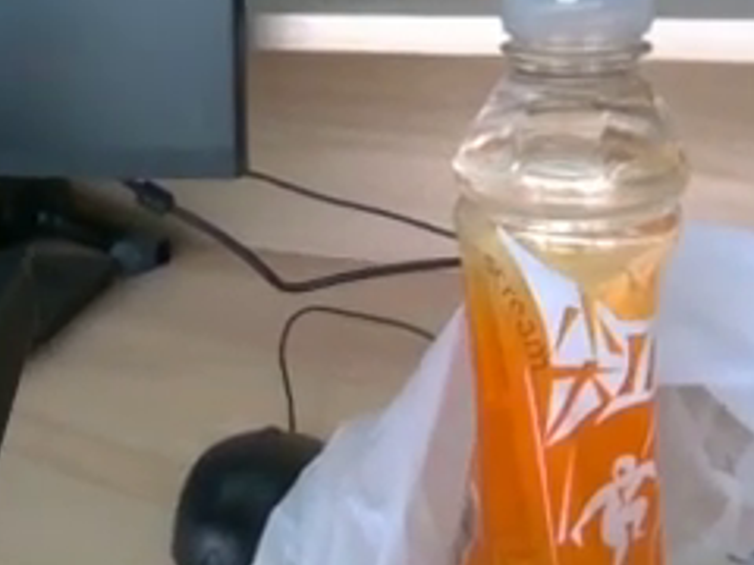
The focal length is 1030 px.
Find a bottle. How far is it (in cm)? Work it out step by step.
Position in the image: (570, 161)
Edges: (465, 283), (656, 281)
Size in the image = √((656 - 465)² + (283 - 281)²) = 191 px
Physical size ≈ 5.2 cm
Depth = focal length · physical size / size in the image = 1030 · 5.2 / 191 = 28.0 cm
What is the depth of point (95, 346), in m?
0.591
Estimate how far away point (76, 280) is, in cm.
65.3
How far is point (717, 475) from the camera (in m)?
0.419
